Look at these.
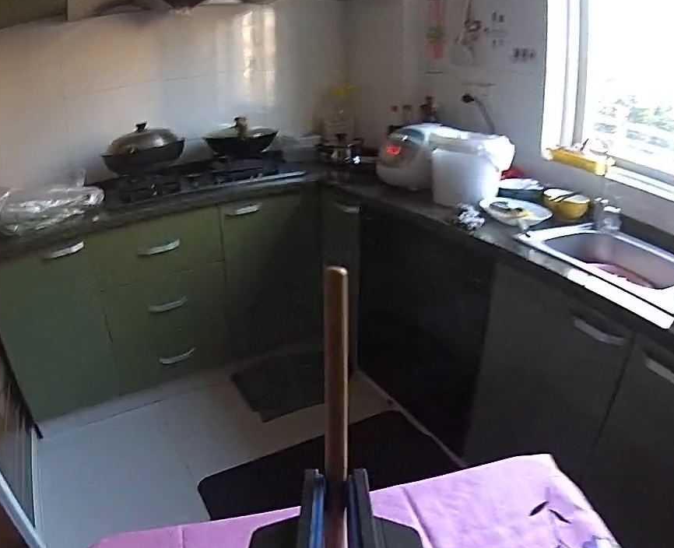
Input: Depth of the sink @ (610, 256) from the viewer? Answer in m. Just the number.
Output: 1.22
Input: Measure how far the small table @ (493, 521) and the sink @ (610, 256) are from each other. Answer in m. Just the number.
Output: 1.02
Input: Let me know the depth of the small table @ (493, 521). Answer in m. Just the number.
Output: 0.47
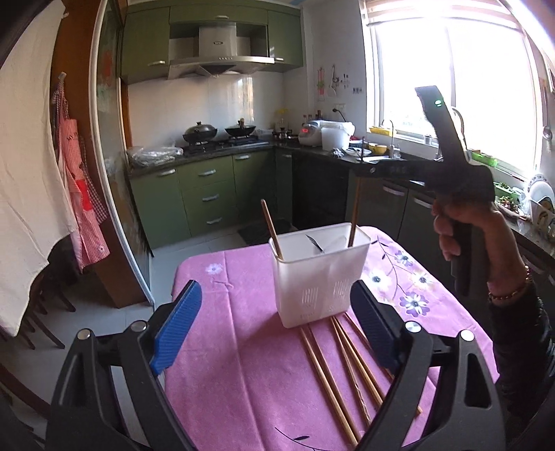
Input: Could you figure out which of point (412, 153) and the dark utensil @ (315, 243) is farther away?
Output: point (412, 153)
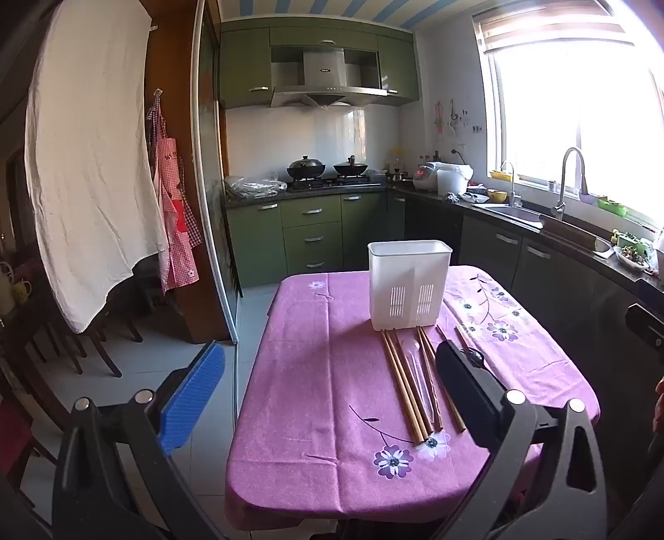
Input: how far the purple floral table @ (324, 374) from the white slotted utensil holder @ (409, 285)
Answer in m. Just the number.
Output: 0.21
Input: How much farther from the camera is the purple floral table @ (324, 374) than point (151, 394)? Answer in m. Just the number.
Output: 0.32
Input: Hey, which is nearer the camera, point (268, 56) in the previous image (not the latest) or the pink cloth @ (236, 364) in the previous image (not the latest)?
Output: pink cloth @ (236, 364) in the previous image (not the latest)
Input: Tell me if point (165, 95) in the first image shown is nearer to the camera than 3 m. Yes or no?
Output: Yes
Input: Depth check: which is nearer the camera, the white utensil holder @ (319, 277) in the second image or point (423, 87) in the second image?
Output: point (423, 87) in the second image
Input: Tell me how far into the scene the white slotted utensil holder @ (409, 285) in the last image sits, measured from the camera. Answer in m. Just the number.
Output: 0.43
